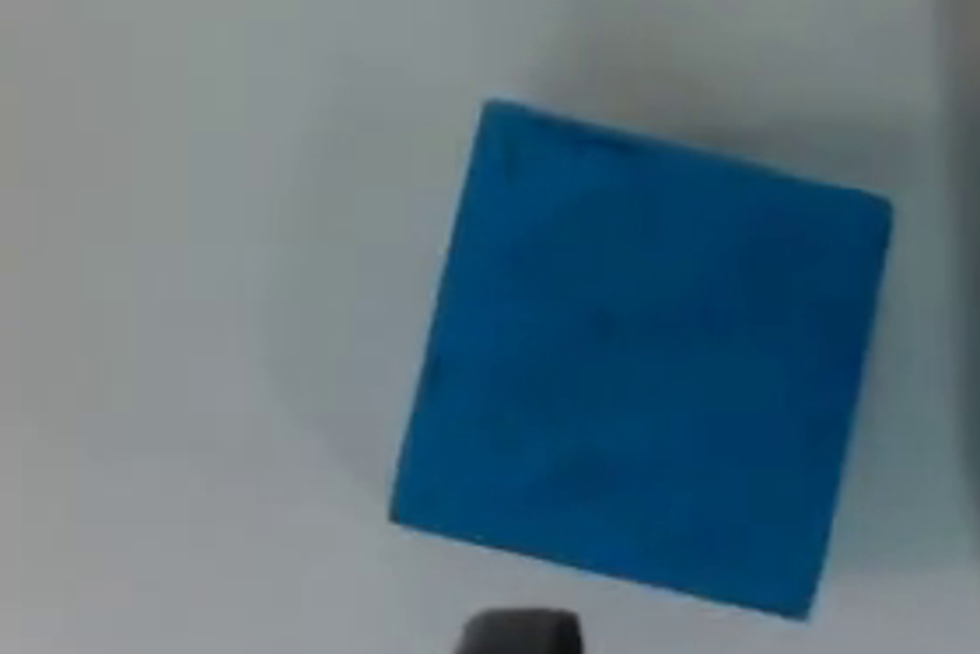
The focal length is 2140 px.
width across the blue cube:
0.047 m
sensor-to-blue cube distance:
0.240 m
